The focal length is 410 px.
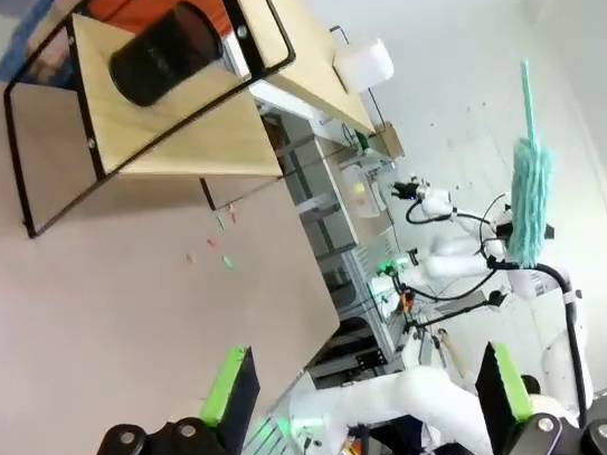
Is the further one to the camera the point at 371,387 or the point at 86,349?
the point at 371,387

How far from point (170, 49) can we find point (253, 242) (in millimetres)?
540

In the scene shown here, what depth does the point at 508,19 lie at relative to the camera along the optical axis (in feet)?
10.093

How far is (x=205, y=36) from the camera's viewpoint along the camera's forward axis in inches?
15.17

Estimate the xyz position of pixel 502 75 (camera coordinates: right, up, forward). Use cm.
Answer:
(179.1, 139.6, 317.0)

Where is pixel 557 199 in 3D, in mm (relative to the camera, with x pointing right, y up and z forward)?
(2254, 267, 3090)

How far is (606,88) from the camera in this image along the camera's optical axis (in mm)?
2392

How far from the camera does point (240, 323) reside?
2.336 feet

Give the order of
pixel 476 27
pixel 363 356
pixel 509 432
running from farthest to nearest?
pixel 476 27
pixel 363 356
pixel 509 432

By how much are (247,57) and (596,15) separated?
3.246 meters

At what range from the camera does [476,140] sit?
331.7 cm

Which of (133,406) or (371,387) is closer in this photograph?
(133,406)

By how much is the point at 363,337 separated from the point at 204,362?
2.047 meters

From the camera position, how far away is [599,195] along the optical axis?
2904 mm

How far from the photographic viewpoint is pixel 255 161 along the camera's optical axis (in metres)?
0.633

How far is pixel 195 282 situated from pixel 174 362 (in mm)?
152

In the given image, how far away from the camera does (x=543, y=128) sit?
307.7cm
